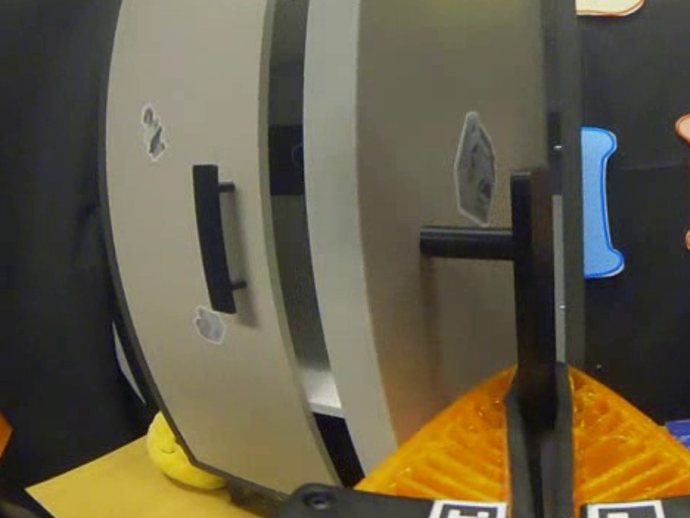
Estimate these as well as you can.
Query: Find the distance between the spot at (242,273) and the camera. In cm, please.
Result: 20.5 centimetres
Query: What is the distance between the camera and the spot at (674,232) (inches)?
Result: 14.2 inches
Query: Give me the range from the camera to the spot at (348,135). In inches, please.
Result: 4.0 inches
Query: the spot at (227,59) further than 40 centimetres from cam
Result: no
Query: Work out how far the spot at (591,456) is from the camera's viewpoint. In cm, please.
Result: 8.8 centimetres
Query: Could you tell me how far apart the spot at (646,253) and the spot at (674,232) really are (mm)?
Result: 36 millimetres
